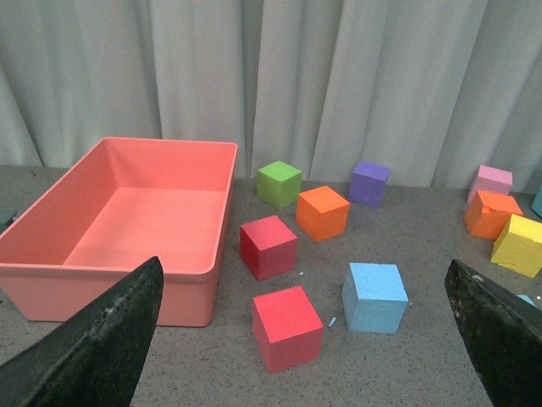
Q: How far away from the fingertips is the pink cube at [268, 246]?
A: About 14.0in straight-line.
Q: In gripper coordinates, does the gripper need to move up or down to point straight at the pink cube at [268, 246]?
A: In the gripper frame, the vertical direction toward the pink cube at [268, 246] is down.
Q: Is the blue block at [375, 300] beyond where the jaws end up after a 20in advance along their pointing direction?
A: No
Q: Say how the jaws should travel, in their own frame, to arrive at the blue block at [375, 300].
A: Move the gripper 4.3in right, 8.5in down and 8.0in forward.
